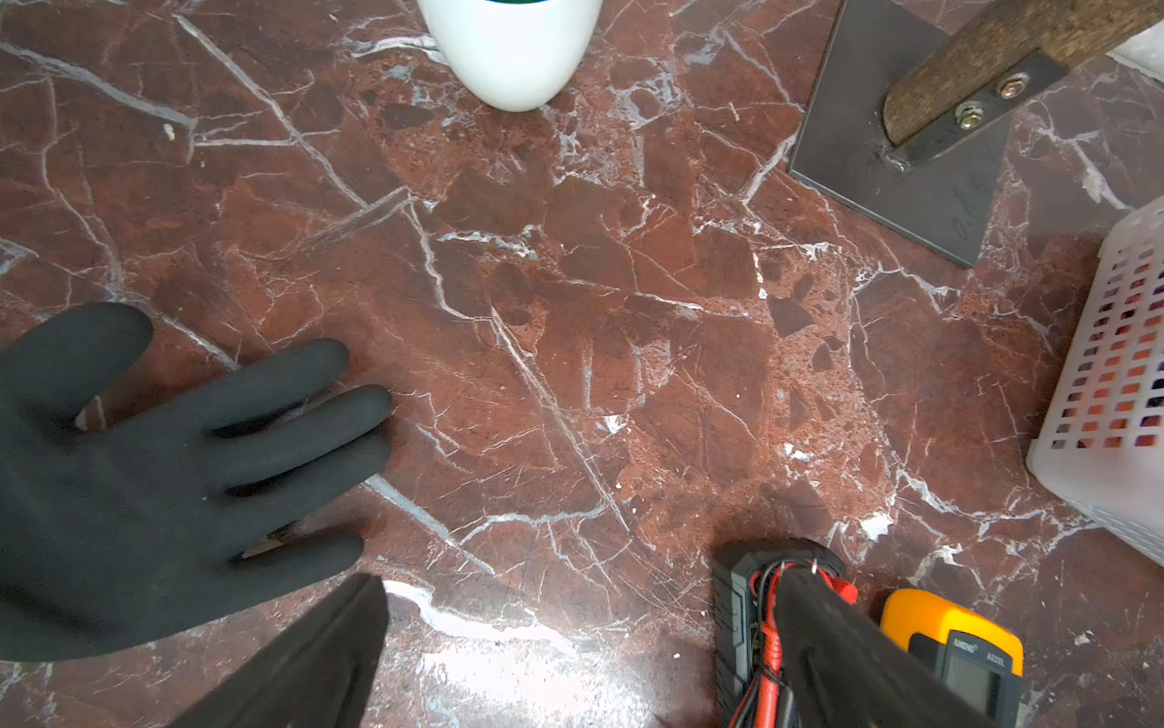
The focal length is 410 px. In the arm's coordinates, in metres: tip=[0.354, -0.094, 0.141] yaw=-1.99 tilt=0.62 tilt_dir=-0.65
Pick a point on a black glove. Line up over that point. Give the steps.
Black glove: pixel (157, 479)
Going straight down, the gripper lands at: (542, 493)
Gap right in the image ≈ -0.164 m
Gap up in the image ≈ 0.016 m
Image right, in the arm's axes = (cos(yaw), sin(yaw)) = (cos(-1.99), sin(-1.99)) = (-0.407, -0.913)
Image up, in the arm's axes = (-sin(yaw), cos(yaw)) = (0.913, -0.407)
Move = gap right × image right + gap up × image up = -0.164 × (-0.407, -0.913) + 0.016 × (0.913, -0.407) = (0.081, 0.143) m
New position = tip + move = (0.354, -0.094) + (0.081, 0.143) = (0.435, 0.049) m
Distance to move = √(0.081² + 0.143²) = 0.164 m
Lined up before moving (within 0.02 m)? 0.164 ≥ 0.02, so no
